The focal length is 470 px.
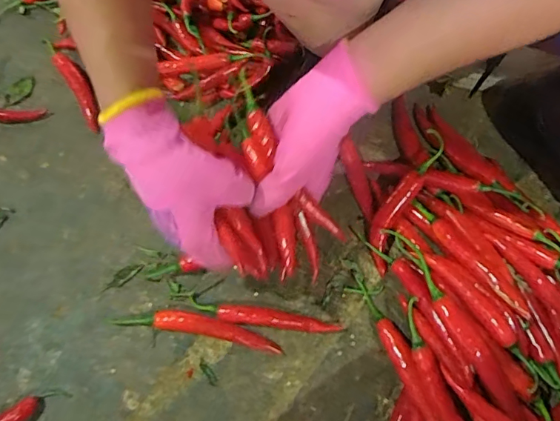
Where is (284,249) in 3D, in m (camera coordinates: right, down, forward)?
(0.004, 0.034, 0.411)

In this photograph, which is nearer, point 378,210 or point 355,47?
point 355,47

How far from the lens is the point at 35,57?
2.022 feet

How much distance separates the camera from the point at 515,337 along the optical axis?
16.45 inches

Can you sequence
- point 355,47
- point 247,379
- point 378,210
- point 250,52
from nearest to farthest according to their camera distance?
point 355,47
point 247,379
point 378,210
point 250,52

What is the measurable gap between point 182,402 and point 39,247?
0.24 meters

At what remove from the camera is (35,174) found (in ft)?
1.82

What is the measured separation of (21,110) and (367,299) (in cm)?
48.2

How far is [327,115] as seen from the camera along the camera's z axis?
366 mm

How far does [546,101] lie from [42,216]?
1.886ft

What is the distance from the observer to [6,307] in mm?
501

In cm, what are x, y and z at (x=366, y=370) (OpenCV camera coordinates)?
(8.5, 15.9, 46.1)

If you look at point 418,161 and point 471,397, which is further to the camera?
point 418,161

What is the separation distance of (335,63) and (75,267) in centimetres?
35.5

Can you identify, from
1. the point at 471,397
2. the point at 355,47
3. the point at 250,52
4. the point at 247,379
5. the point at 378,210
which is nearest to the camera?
the point at 355,47

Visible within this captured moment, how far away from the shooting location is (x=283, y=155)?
381 mm

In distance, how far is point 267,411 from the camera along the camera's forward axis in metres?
0.45

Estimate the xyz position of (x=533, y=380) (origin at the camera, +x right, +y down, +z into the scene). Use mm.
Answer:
(218, 146, 402)

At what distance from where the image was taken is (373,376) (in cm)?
45.8

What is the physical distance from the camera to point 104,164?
560mm

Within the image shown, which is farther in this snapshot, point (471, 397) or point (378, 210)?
point (378, 210)

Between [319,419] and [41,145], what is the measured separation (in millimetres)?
448

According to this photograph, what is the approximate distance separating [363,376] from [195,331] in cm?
17.2
